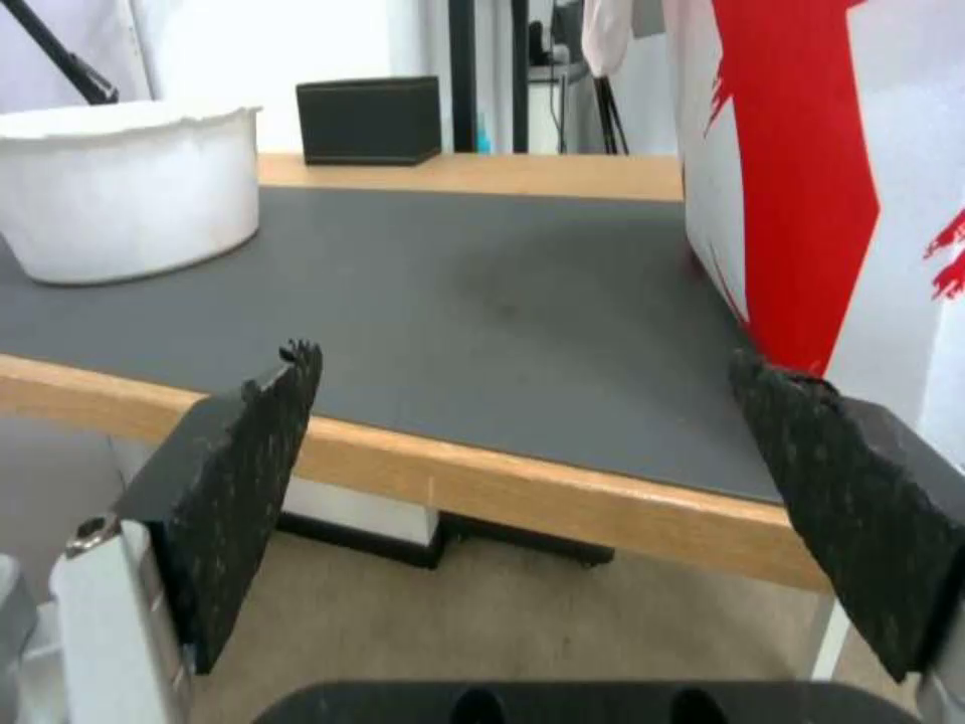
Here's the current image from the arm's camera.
Question: What's the end-to-end length of the black box? Tell me briefly.
Answer: 22.6 cm, roughly.

Question: Which is nearer to us in this shot, the black box or the white round bowl? Tell me briefly.
Answer: Closer: the white round bowl

